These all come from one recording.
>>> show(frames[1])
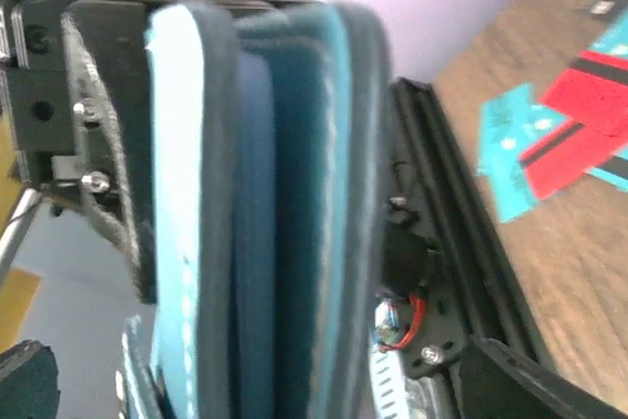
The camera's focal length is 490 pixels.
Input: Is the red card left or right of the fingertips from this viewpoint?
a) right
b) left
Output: a
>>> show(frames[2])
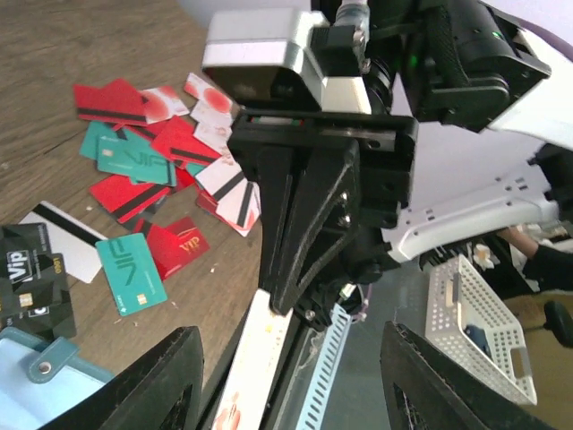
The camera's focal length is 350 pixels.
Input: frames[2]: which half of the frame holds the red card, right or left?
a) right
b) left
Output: b
